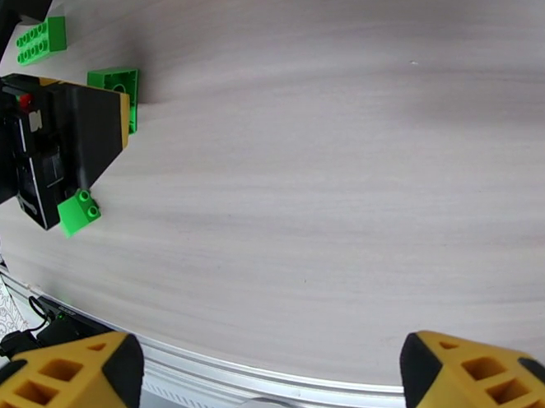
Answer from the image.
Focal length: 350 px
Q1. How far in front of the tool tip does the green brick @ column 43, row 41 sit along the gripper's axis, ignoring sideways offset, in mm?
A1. 188 mm

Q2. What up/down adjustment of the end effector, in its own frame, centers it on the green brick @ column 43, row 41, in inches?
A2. 3.6 in up

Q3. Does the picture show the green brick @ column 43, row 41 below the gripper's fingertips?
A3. no

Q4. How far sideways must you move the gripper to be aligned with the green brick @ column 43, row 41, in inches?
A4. 7.7 in to the left

